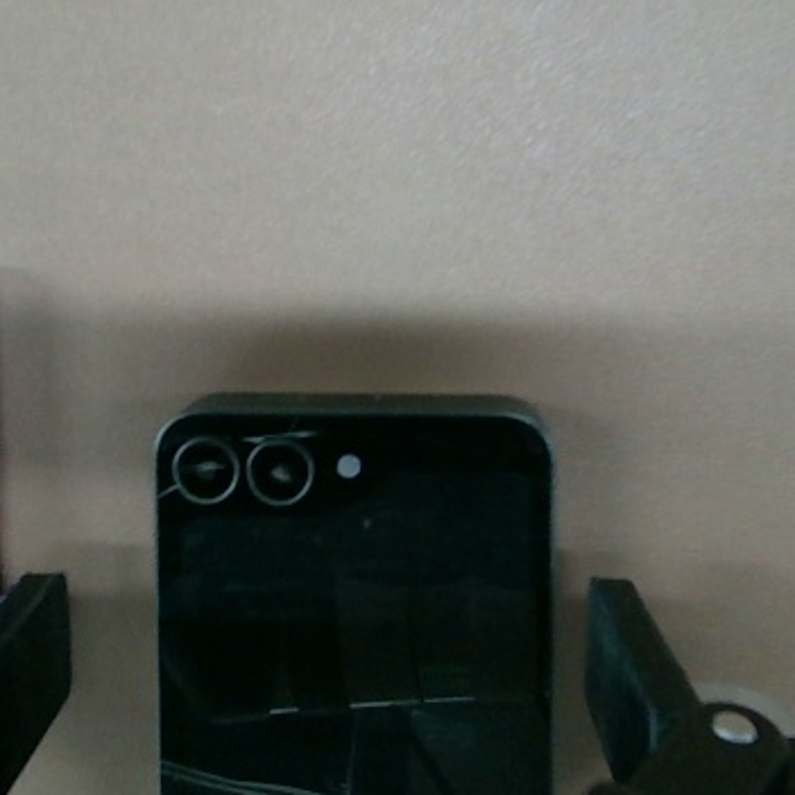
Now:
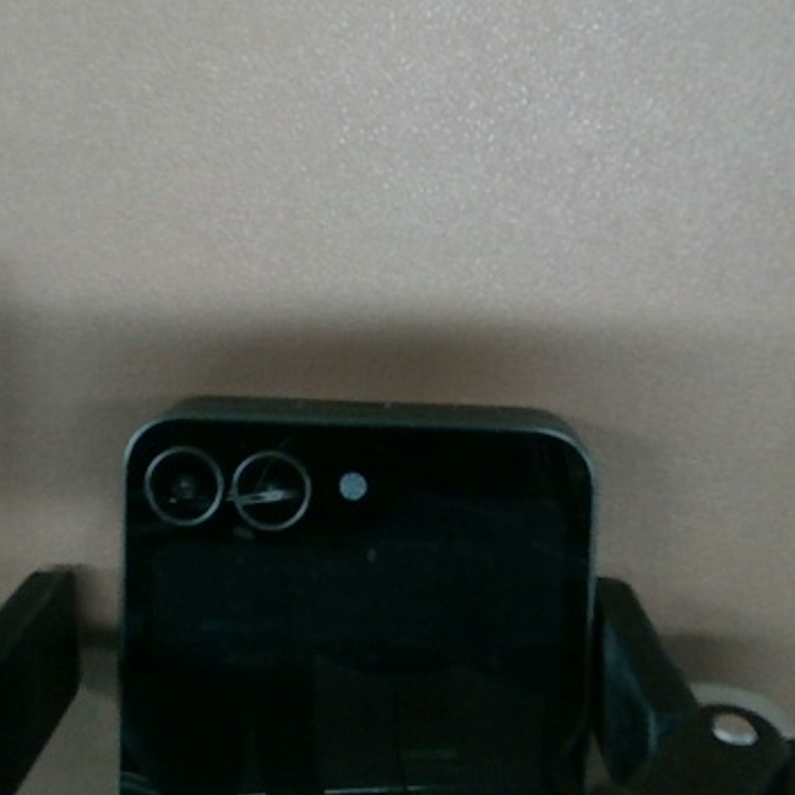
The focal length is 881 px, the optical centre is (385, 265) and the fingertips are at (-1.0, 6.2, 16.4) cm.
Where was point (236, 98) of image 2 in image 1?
[239, 134]
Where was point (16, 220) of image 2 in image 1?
[52, 246]
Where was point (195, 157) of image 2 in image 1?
[205, 187]
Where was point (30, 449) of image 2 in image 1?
[72, 443]
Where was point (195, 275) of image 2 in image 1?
[208, 288]
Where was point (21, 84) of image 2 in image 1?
[52, 128]
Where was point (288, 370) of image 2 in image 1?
[291, 368]
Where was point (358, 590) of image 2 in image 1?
[357, 554]
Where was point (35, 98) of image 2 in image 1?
[64, 140]
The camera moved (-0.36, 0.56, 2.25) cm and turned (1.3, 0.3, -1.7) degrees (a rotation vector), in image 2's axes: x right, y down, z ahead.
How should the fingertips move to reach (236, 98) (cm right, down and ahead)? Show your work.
Same point in image 1: (239, 134)
Lens distortion: small
Corrected for the turn = (239, 134) rotated by (-1.3, -0.3, 1.7) degrees = (238, 150)
Parallax in y = 150 - 98 = 52 px
Pixels from centre = 150 - 265 = -115 px
Depth = (focal length * move down - pixels from centre * move ahead) / parallax = (881 * 0.56 - (-115) * 2.25) / 52 = (493.36 - (-258.75)) / 52 = 752.11 / 52 = 14.5 cm
Right of the camera = (x - centre x) * depth / focal length = (236 - 385) * 14.5 / 881 = -2.5 cm
Down from the camera = (y - centre y) * depth / focal length = (98 - 265) * 14.5 / 881 = -2.7 cm
Offset = (right, down, depth) - fingertips = (-2.5, -2.7, 14.5) - (-1.0, 6.2, 16.4) = (-1.5, -8.9, -1.9) cm
Would closing now pinch that exact spot? no
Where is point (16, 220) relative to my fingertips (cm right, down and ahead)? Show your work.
Same point in image 1: (52, 246)
Lens distortion: small
Corrected for the turn = (52, 246) rotated by (-1.3, -0.3, 1.7) degrees = (47, 256)
Parallax in y = 256 - 220 = 36 px
Pixels from centre = 256 - 265 = -9 px
Depth = (focal length * move down - pixels from centre * move ahead) / parallax = (881 * 0.56 - (-9) * 2.25) / 36 = (493.36 - (-20.25)) / 36 = 513.61 / 36 = 14.3 cm
Right of the camera = (x - centre x) * depth / focal length = (16 - 385) * 14.3 / 881 = -6.0 cm
Down from the camera = (y - centre y) * depth / focal length = (220 - 265) * 14.3 / 881 = -0.7 cm
Offset = (right, down, depth) - fingertips = (-6.0, -0.7, 14.3) - (-1.0, 6.2, 16.4) = (-5.0, -6.9, -2.1) cm
Would closing now pinch that exact spot? no
